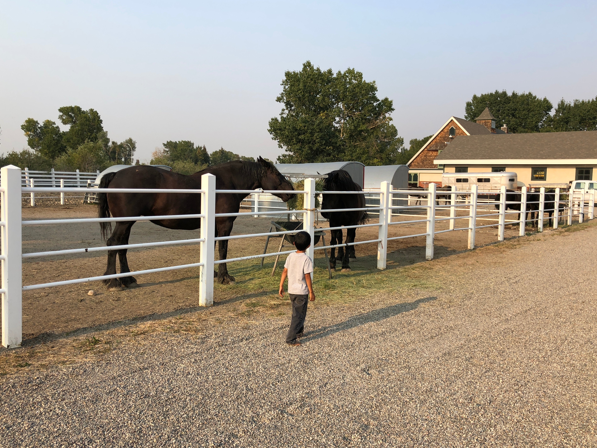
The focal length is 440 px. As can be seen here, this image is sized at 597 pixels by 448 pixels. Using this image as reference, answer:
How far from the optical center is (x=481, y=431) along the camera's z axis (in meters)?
2.48

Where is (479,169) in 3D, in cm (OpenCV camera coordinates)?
(1398, -418, 3407)

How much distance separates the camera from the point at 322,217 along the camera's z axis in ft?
46.1

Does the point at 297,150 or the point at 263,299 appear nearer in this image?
the point at 263,299

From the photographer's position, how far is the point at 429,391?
297 centimetres

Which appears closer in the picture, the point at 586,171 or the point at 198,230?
the point at 198,230

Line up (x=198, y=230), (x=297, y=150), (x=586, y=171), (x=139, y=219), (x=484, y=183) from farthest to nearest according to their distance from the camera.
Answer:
1. (x=297, y=150)
2. (x=586, y=171)
3. (x=484, y=183)
4. (x=198, y=230)
5. (x=139, y=219)

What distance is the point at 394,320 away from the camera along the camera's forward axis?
463 centimetres

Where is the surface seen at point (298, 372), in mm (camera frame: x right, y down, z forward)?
(-1, 1086, 3249)

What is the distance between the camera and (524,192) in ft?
41.3

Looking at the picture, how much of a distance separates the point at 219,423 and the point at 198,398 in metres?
0.34

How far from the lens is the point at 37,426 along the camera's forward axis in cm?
240

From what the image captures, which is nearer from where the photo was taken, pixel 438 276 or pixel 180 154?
pixel 438 276

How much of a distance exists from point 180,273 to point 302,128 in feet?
108

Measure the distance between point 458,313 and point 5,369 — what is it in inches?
168

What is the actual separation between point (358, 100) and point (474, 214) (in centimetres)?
3368

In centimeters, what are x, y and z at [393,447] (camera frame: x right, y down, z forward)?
(49, 116, 230)

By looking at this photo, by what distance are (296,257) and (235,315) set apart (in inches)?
45.2

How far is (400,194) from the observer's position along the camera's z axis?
27.5 m

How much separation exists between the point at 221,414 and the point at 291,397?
0.47 metres

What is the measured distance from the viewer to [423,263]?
8.33 meters

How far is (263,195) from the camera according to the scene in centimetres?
1936

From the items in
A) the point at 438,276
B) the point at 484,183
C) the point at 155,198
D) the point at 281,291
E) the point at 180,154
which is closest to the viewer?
the point at 281,291
